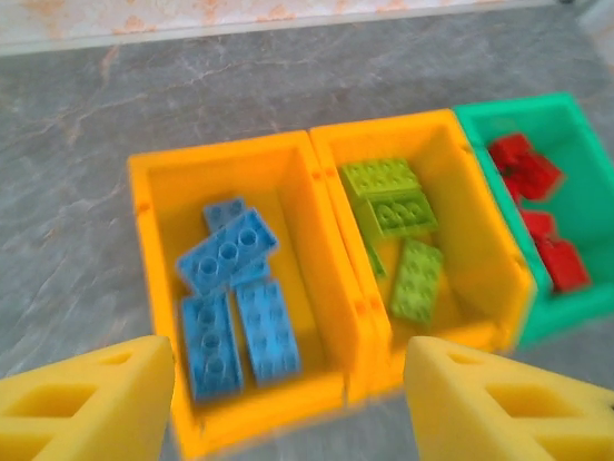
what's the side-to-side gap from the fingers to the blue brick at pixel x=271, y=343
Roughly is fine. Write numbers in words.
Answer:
one centimetre left
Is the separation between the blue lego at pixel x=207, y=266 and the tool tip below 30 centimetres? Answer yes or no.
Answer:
yes
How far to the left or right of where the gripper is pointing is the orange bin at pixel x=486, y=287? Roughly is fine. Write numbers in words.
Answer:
fifteen centimetres right
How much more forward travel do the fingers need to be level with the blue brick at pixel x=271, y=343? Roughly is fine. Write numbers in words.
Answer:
fifteen centimetres
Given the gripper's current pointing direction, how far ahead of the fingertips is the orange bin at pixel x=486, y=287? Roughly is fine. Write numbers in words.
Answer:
nineteen centimetres
